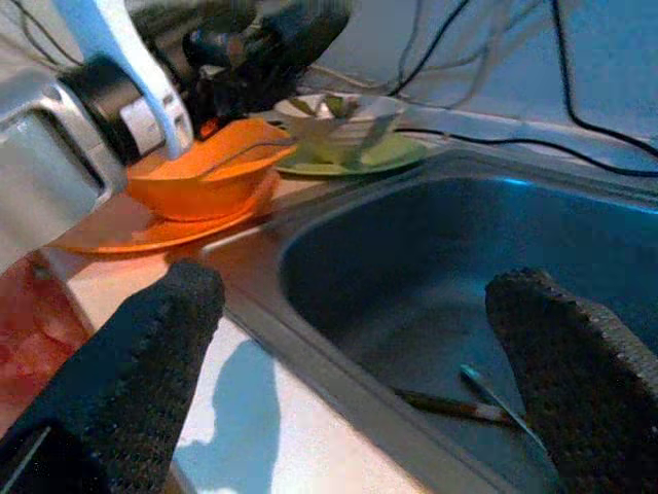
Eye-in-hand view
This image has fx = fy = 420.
* **measured distance the white bowl seen at <332, 120> to the green plate seen at <387, 155>:** 88 mm
* **camera range to the white bowl seen at <332, 120>:** 449 mm
* **which nearer the spot at <553, 182> or the spot at <101, 247>:** The spot at <101, 247>
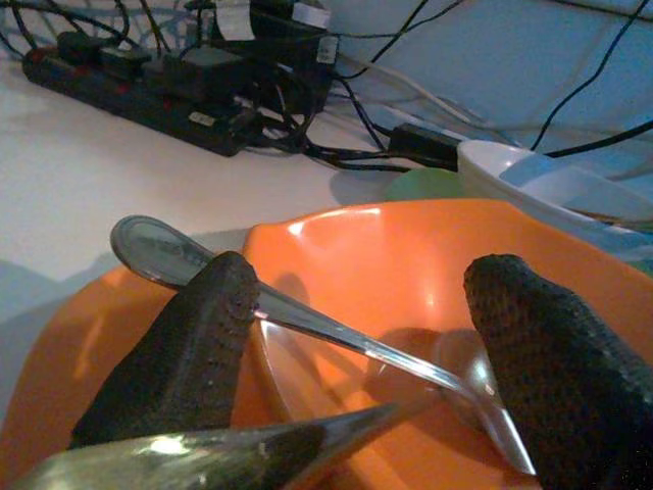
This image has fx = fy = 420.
* **measured distance the spot at <122, 227> to the spoon handle seen at <306, 322>:** 62 mm
* **camera range to the spot at <551, 344>:** 70 mm
* **which nearer the spot at <247, 141> or the spoon handle seen at <306, 322>:** The spoon handle seen at <306, 322>
